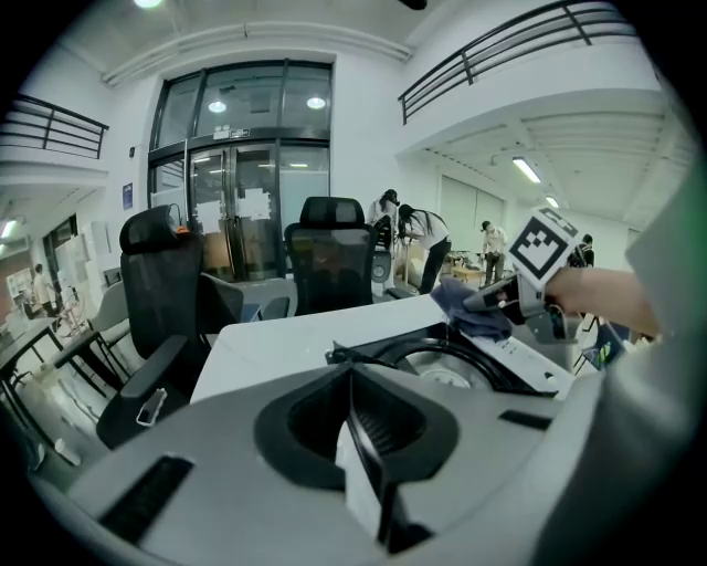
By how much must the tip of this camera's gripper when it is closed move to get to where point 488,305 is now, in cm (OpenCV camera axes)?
(19.3, -2.0, 9.2)

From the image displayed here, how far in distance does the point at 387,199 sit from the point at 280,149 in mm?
2077

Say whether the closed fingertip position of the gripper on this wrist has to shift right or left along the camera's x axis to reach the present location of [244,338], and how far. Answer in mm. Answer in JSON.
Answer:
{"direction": "left", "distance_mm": 256}

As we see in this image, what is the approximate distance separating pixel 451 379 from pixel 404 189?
11.304 feet

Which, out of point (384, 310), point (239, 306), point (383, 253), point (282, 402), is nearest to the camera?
point (282, 402)

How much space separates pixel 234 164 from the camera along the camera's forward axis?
6.944 feet

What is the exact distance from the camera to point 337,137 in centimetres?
226.9

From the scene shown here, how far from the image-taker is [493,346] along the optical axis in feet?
0.658

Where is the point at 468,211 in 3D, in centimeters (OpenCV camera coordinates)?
(302.7, -182.5, 357.7)

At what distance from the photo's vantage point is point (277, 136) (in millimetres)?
2126

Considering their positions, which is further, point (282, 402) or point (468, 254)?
point (468, 254)

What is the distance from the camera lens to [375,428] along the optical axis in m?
0.076

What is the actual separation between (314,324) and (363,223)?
2.277 ft

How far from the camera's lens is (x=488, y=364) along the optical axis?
0.561 feet

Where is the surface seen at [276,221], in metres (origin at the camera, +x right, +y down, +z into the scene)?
(-1.297, -1.065, 2.676)

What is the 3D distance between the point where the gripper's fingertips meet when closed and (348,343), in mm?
255

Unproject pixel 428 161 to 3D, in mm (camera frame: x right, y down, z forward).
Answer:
(1587, -2492, 2820)

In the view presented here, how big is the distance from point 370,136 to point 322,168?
3.427 ft

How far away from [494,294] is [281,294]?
2.591 metres

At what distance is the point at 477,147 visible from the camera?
6.716ft

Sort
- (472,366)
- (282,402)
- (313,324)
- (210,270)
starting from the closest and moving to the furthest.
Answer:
(282,402) < (472,366) < (313,324) < (210,270)

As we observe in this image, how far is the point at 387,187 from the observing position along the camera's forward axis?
2775mm

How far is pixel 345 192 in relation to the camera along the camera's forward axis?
8.656 feet

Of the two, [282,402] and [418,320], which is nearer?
[282,402]

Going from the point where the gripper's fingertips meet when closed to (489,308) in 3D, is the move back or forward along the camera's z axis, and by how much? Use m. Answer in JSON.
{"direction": "forward", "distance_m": 0.093}

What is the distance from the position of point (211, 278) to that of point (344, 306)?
708 mm

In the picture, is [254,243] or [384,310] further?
[254,243]
